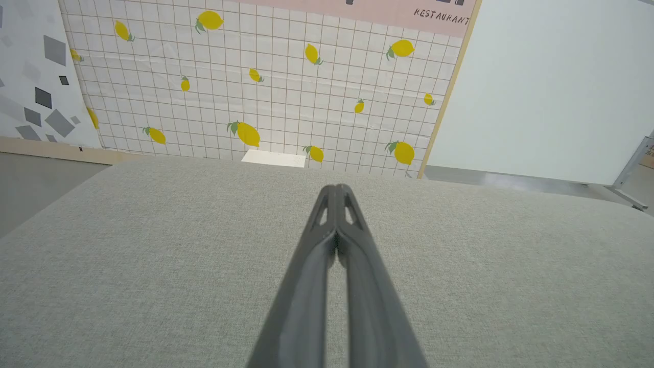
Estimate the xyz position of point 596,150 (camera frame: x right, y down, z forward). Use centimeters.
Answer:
(131.4, -11.0, 113.6)

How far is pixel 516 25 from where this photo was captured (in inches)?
34.65

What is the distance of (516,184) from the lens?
47.91 inches

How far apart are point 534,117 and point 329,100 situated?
92.5 centimetres

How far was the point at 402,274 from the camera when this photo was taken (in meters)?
0.252

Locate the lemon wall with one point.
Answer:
[255, 76]

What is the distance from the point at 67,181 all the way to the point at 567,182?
2.250 m

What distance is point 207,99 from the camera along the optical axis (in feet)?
2.796

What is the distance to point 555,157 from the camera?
115.5 centimetres

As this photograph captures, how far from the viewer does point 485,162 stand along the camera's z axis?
3.829 feet

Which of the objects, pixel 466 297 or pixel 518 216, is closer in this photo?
pixel 466 297

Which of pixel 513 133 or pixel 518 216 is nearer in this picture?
pixel 518 216

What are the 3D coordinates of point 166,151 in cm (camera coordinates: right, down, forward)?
(-62.1, -8.8, 95.6)

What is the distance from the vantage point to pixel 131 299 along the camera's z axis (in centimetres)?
20.1

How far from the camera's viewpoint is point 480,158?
115.6cm

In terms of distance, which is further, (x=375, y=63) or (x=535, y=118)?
(x=535, y=118)

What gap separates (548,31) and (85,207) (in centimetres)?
140.8

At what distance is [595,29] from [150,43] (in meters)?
1.597
